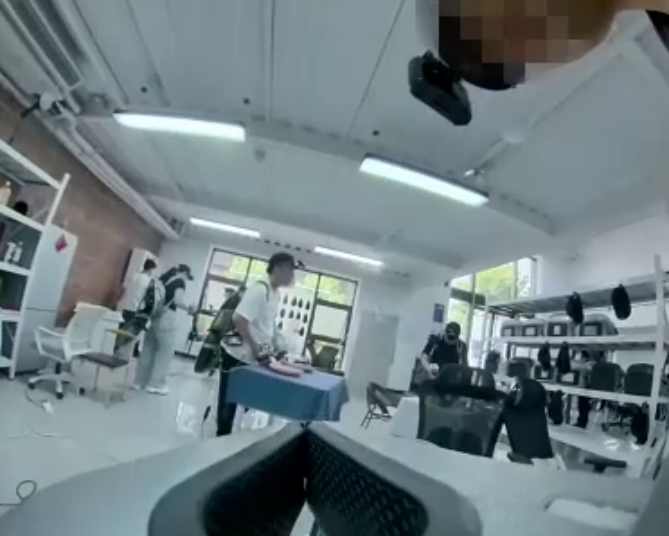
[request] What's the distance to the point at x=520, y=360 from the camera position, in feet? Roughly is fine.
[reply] Approximately 9 feet.
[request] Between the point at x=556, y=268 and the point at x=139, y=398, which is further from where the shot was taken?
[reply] The point at x=556, y=268.
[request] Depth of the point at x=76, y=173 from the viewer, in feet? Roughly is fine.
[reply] Approximately 9 feet.
